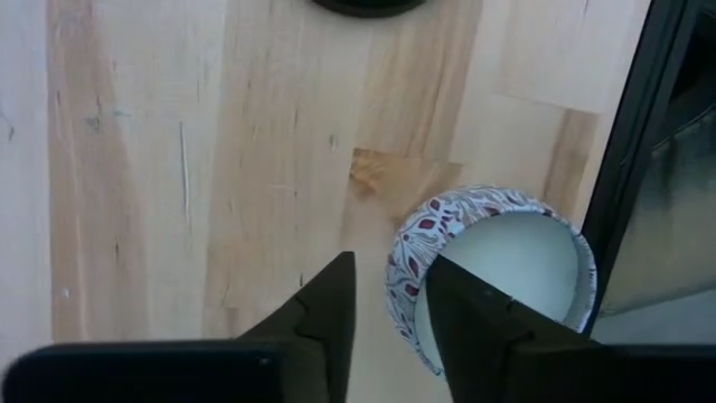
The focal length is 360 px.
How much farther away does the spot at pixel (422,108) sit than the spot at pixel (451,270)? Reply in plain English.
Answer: 0.03 meters farther.
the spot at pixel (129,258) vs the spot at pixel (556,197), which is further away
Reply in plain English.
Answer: I think the spot at pixel (556,197).
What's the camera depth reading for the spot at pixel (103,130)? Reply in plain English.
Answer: It's 0.10 meters away.
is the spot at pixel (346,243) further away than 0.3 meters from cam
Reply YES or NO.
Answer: NO
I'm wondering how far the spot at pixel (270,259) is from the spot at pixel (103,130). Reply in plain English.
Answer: The distance is about 0.06 meters.
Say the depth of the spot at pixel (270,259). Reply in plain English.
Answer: Roughly 0.12 meters from the viewpoint.
